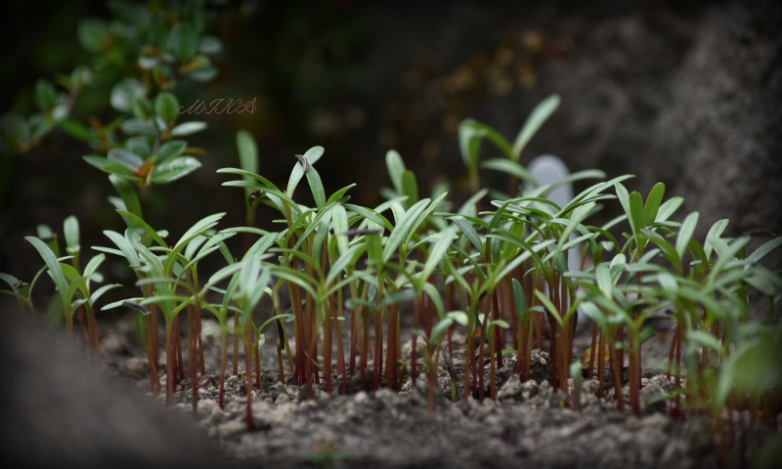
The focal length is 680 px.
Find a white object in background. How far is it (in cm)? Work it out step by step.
Pixel: (558, 194)
Edges: (544, 154), (580, 269)
Span in the image = √((580 − 544)² + (269 − 154)²) = 121 px
True span ≈ 5.4 cm
Distance from the camera = focal length × true span / span in the image = 680 × 5.4 / 121 = 30.3 cm
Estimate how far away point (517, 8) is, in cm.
41.0
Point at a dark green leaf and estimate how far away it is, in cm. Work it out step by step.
Pixel: (175, 169)
Edges: (152, 178), (199, 161)
Span in the image = √((199 − 152)² + (178 − 161)²) = 50 px
True span ≈ 1.9 cm
Distance from the camera = focal length × true span / span in the image = 680 × 1.9 / 50 = 25.8 cm
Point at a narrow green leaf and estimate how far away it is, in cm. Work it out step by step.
Pixel: (52, 267)
Edges: (34, 236), (68, 303)
Span in the image = √((68 − 34)² + (303 − 236)²) = 75 px
True span ≈ 2.5 cm
Distance from the camera = focal length × true span / span in the image = 680 × 2.5 / 75 = 22.7 cm
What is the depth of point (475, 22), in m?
0.426
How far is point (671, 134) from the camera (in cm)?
35.6
